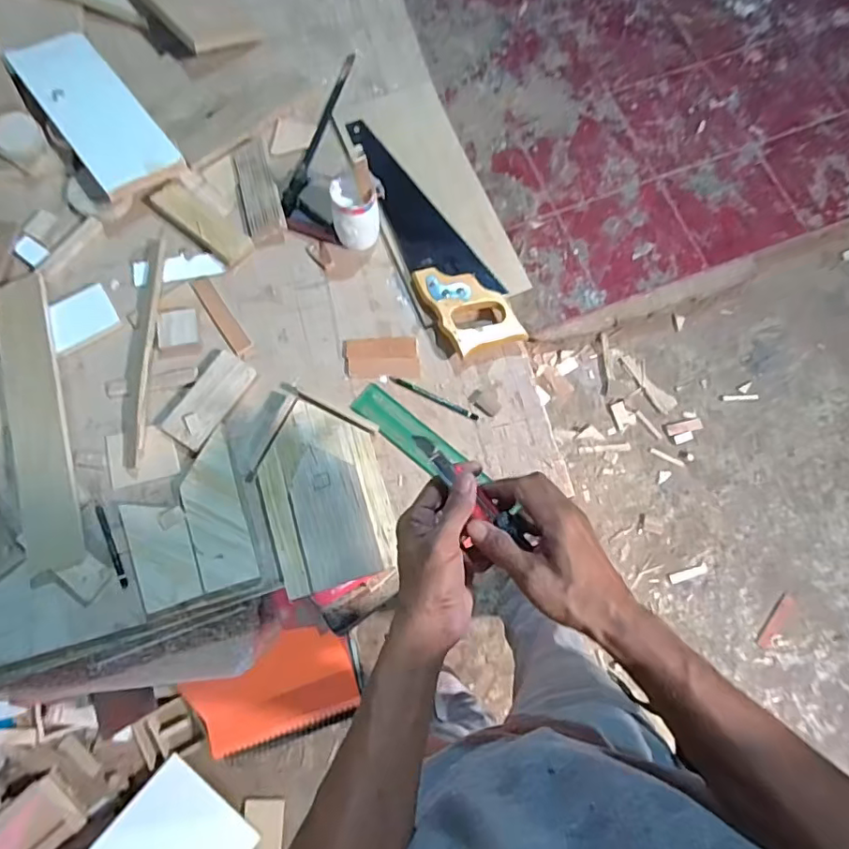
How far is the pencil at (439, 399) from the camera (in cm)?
71.4
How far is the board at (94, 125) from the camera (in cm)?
75.5
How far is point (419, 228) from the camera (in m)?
0.739
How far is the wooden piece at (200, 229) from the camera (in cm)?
74.8
